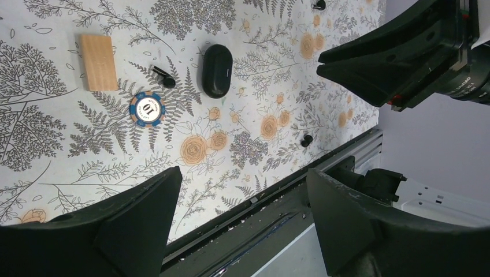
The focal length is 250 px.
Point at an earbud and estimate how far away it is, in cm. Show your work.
Pixel: (169, 82)
Edges: (152, 66), (173, 87)
Size in pixels = sqrt((173 - 152)^2 + (87 - 66)^2) = 30 px
Physical size: about 3.1 cm
Depth = focal length * physical size / size in pixels = 250 * 3.1 / 30 = 25.8 cm
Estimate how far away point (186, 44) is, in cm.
29.7
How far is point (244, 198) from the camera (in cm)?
41.1
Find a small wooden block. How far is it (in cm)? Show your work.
Pixel: (96, 43)
Edges: (95, 35), (103, 90)
Size in pixels = sqrt((103 - 95)^2 + (90 - 35)^2) = 56 px
Physical size: about 5.0 cm
Depth = focal length * physical size / size in pixels = 250 * 5.0 / 56 = 22.3 cm
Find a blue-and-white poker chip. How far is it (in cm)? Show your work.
Pixel: (147, 107)
Edges: (129, 109), (165, 109)
Size in pixels = 165 - 129 = 36 px
Physical size: about 3.9 cm
Depth = focal length * physical size / size in pixels = 250 * 3.9 / 36 = 27.1 cm
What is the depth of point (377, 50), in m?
0.255
